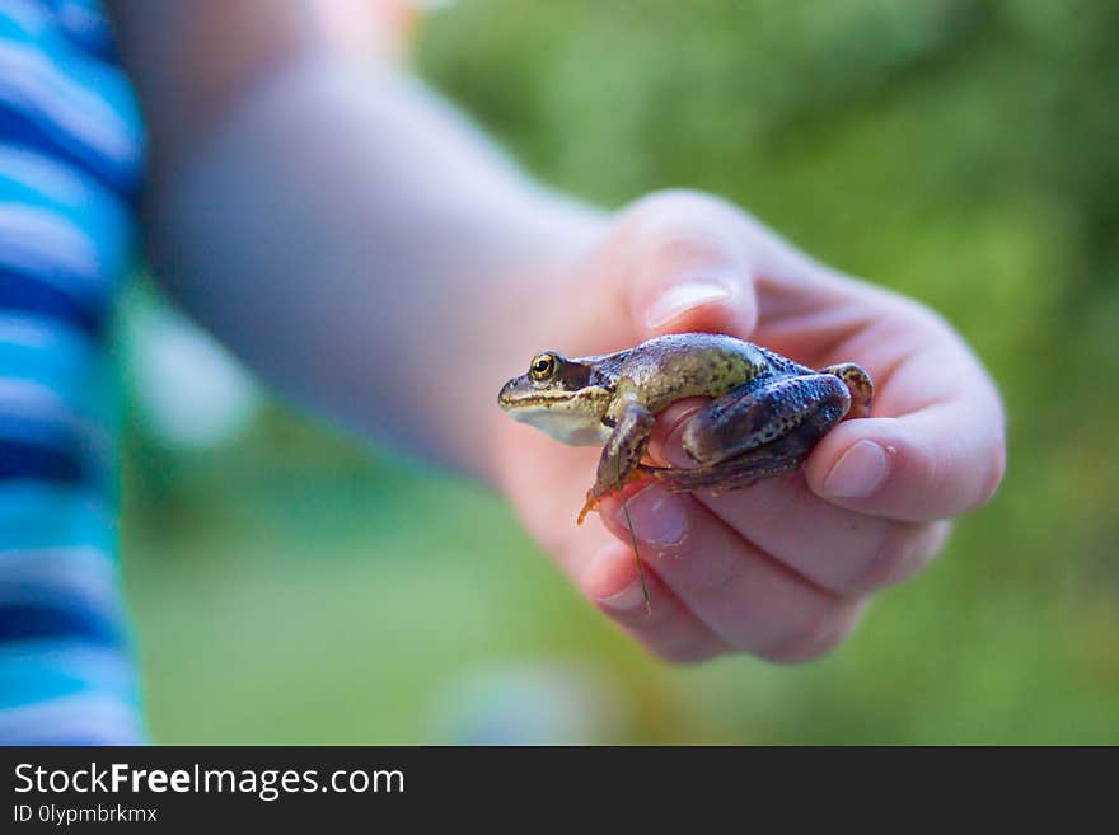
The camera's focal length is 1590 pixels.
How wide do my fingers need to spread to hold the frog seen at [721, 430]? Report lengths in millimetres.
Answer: About 22 millimetres.
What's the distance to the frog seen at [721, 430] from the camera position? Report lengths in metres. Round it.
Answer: About 0.21 metres.
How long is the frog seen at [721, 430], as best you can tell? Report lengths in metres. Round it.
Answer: About 0.05 metres.
